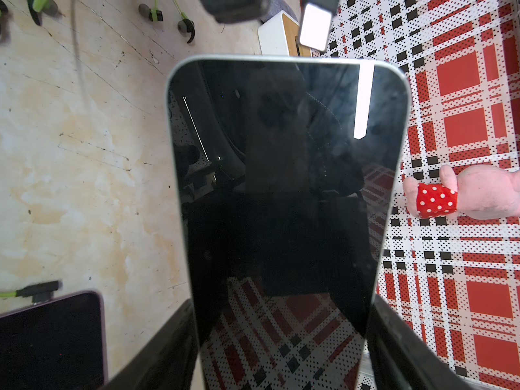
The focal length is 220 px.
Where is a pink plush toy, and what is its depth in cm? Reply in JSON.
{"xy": [482, 192], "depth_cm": 40.5}
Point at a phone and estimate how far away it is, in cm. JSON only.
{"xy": [293, 127], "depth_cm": 6.9}
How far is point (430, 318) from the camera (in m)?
0.551
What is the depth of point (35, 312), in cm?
16.7
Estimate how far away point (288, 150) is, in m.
0.071
